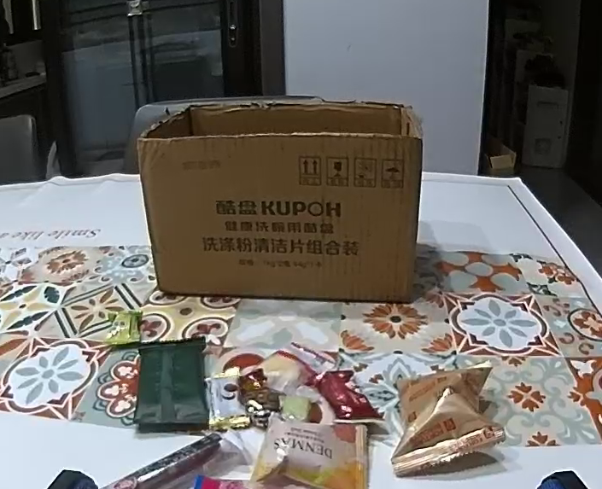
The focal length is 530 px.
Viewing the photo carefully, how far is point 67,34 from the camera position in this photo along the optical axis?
5.292 feet

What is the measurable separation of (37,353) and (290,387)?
0.23 metres

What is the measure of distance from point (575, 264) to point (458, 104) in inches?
42.72

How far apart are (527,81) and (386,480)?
369.5cm

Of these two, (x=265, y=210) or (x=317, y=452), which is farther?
(x=265, y=210)

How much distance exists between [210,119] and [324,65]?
1039mm

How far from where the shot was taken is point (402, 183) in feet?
1.32

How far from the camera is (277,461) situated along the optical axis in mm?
266

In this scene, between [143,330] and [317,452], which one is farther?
[143,330]

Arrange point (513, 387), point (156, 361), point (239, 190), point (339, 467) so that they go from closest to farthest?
point (339, 467), point (513, 387), point (156, 361), point (239, 190)

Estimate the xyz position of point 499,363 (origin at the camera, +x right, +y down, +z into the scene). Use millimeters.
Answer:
(151, 87, 372)

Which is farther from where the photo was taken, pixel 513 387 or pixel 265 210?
pixel 265 210

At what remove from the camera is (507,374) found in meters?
0.36

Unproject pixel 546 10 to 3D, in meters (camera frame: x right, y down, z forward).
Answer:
(1.816, -1.843, 3.426)

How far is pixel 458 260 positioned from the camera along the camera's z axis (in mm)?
533

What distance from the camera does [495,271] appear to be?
50.8 cm

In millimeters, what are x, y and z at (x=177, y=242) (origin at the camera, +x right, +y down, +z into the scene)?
(-108, -3, 451)

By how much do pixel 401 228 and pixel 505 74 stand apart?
11.942 feet

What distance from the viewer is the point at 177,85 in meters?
1.67

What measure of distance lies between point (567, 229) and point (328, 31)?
1.72 m

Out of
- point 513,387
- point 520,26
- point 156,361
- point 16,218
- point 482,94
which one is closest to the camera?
point 513,387

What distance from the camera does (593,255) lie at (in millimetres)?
2178

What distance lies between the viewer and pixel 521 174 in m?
3.30
